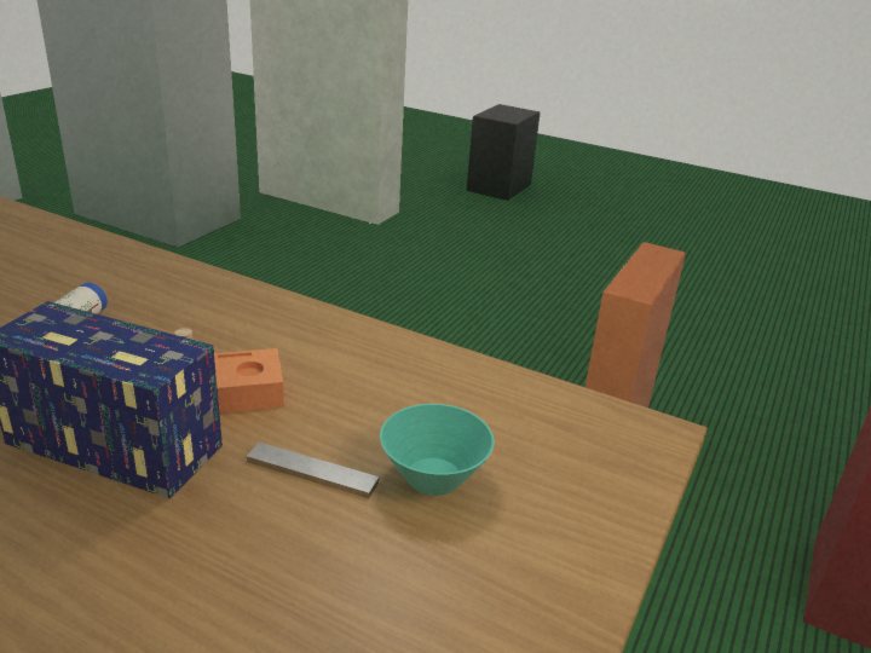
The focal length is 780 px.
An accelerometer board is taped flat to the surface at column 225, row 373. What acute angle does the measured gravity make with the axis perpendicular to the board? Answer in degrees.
0°
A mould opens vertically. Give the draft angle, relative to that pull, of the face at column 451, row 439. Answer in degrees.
30°
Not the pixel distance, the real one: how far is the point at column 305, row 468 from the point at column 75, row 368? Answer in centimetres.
27.8 cm
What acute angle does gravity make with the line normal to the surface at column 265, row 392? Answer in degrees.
90°
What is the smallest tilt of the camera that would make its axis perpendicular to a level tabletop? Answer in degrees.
60°
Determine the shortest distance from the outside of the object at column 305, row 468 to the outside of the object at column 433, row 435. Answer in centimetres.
2.5 cm
